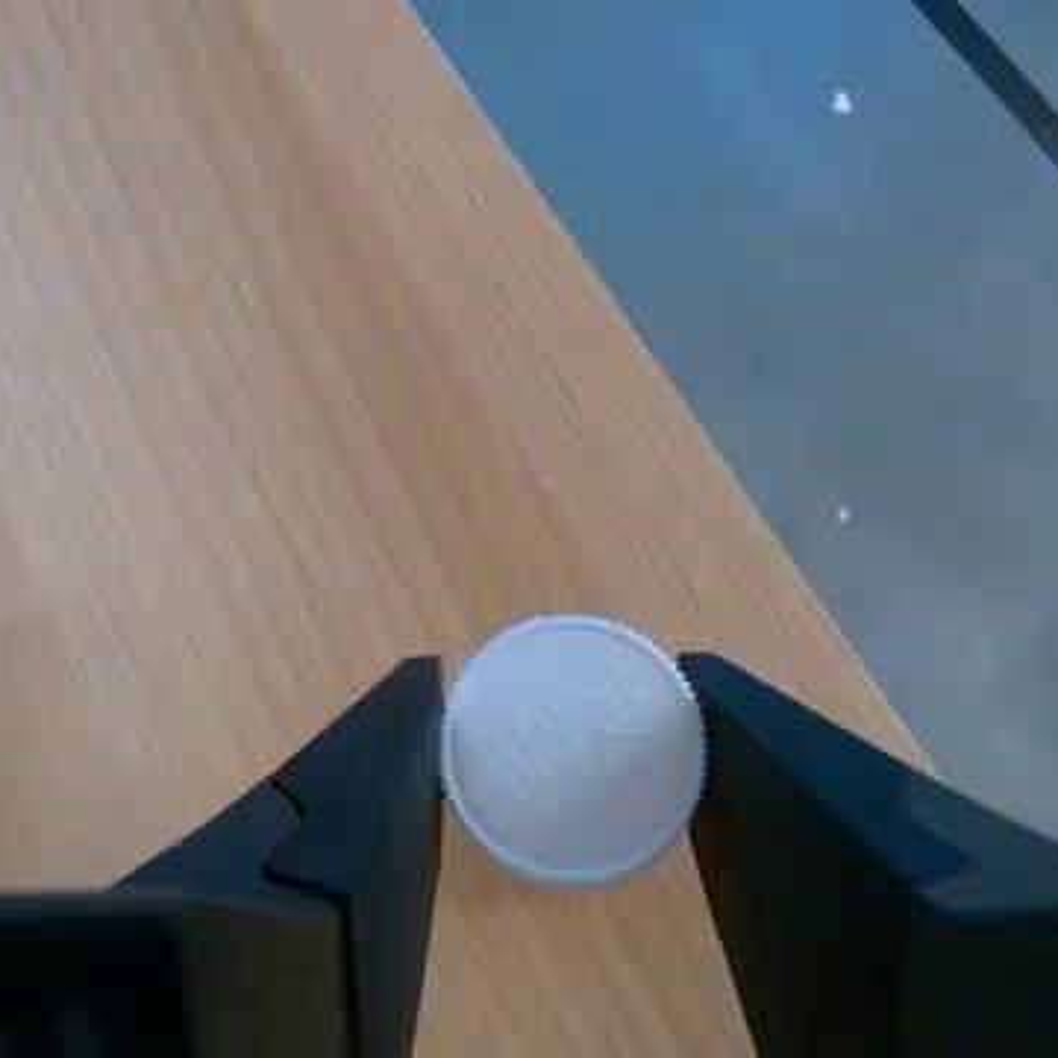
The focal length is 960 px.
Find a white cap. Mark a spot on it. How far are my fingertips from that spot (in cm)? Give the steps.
Where the fingertips would meet: pixel (574, 693), depth ≈ 10.9 cm
White cap: pixel (571, 747), depth ≈ 9.3 cm
Ahead = object depth − fingertip depth = 9.3 − 10.9 = -1.6 cm
Right of the fingertips ≈ -0.2 cm
Down from the fingertips ≈ 0.3 cm
Total distance = √(ahead² + right² + down²) = √((-1.6)² + (-0.2)² + 0.3²) = 1.6 cm
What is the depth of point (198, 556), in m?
0.159
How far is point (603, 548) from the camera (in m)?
0.165
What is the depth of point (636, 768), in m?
0.092
